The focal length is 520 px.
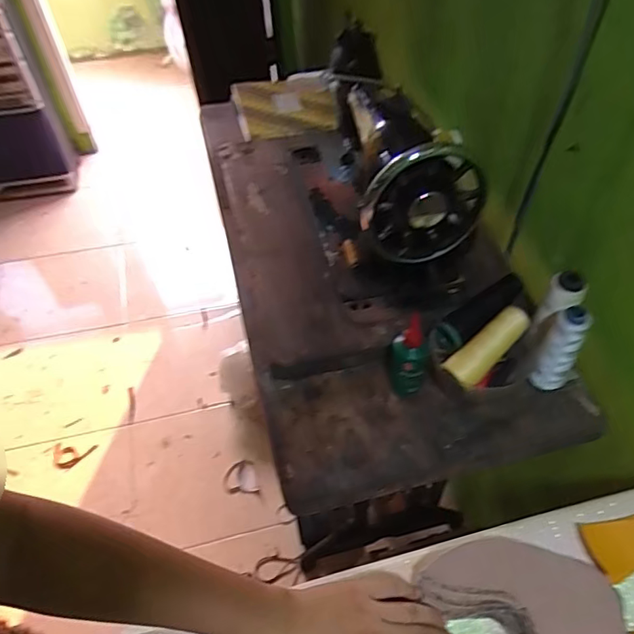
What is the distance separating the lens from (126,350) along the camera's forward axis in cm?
163.1

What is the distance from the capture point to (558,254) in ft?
2.31

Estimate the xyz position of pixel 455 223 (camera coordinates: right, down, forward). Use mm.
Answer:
(160, -100, 606)

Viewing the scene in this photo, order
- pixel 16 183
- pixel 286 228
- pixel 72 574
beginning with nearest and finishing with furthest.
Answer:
pixel 72 574
pixel 286 228
pixel 16 183

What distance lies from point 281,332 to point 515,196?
406 mm

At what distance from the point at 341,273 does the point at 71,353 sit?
1194 mm

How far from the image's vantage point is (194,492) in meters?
1.30

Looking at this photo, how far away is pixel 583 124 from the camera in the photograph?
63.1cm

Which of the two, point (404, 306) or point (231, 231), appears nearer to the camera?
point (404, 306)

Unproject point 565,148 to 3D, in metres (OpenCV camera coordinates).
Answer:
(0.307, -0.199, 0.658)

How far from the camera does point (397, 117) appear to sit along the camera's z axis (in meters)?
0.63

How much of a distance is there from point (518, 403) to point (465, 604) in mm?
259

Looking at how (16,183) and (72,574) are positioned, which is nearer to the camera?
(72,574)

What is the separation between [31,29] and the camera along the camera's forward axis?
2.13 m

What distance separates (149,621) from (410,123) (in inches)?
22.27

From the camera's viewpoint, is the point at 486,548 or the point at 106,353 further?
the point at 106,353

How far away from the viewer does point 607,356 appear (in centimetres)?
64.7

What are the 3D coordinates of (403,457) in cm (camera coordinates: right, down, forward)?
(9.8, 15.9, 55.7)

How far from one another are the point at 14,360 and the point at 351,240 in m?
1.31

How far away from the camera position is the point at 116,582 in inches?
13.36

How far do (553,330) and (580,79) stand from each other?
0.900 ft

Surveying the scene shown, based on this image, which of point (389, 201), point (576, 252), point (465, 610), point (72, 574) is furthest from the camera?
point (576, 252)

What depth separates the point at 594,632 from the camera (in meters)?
0.39
